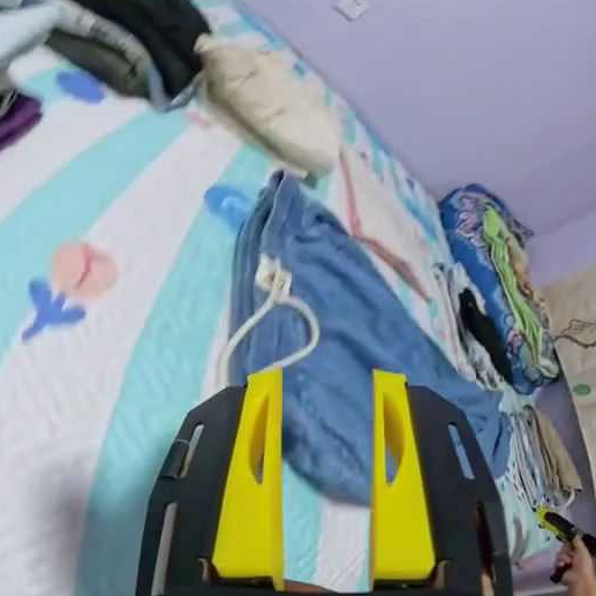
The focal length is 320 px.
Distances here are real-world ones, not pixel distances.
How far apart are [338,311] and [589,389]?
5.508ft

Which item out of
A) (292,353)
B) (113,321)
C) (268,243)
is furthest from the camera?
(268,243)

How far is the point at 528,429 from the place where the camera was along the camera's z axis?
1.164m

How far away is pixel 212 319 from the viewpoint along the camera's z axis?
0.366 metres

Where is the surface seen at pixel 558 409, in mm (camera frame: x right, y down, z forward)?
(1486, 560, 1383)

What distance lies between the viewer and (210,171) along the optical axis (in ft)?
1.703

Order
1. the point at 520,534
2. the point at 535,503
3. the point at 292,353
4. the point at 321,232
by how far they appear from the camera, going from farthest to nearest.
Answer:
1. the point at 535,503
2. the point at 520,534
3. the point at 321,232
4. the point at 292,353

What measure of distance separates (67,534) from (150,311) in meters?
0.210

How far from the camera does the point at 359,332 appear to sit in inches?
20.27

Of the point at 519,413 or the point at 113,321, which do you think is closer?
the point at 113,321

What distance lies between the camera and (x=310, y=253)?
22.72 inches

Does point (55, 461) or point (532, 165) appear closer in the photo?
point (55, 461)

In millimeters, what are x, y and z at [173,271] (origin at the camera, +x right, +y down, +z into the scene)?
(-140, -34, 358)

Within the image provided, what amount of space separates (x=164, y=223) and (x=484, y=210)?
2.024 m

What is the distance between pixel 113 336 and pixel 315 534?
0.979 feet

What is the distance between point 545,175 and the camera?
1812 mm

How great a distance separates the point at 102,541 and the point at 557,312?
7.650 feet

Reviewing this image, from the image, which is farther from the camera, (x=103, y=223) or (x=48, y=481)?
(x=103, y=223)

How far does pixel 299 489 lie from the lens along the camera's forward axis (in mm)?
320

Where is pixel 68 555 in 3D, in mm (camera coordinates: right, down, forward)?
(-172, 165, 147)

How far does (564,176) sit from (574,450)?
6.048ft

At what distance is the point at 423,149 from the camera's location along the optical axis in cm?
187.0

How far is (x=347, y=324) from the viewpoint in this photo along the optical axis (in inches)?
19.97
